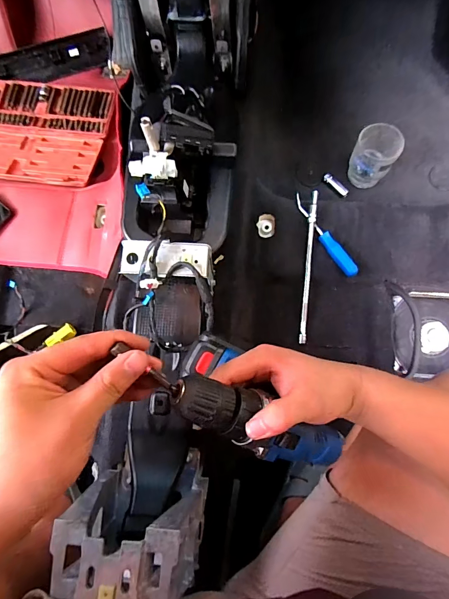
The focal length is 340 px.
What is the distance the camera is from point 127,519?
18.55 inches

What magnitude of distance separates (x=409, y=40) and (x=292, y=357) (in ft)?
3.117

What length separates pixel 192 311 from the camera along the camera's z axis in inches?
21.72

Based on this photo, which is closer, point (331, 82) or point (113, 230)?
point (113, 230)

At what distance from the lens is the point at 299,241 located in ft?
2.242

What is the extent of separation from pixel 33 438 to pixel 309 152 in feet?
2.660

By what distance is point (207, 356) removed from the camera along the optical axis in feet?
1.467

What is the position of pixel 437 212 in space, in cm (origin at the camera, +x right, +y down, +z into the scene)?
(42.0, -17.1, 67.1)

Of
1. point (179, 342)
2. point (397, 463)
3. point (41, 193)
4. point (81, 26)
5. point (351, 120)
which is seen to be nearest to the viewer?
point (397, 463)

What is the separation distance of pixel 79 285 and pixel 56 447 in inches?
22.48

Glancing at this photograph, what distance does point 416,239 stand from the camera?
677 mm

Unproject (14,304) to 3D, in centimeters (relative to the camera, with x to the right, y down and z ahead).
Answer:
(-44.0, 1.2, 71.5)

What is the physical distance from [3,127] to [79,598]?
961mm

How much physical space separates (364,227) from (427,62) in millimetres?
526

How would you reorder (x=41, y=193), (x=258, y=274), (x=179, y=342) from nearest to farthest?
(x=179, y=342), (x=258, y=274), (x=41, y=193)

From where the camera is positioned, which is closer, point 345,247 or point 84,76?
point 345,247

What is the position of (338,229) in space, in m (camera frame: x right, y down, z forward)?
(0.229, -0.141, 0.685)

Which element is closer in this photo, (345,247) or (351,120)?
(345,247)

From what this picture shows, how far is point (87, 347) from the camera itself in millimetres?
244

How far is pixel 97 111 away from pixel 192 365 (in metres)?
0.715

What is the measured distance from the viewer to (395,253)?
2.218 ft

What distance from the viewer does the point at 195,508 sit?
1.587 feet

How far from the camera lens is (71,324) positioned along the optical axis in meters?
0.699
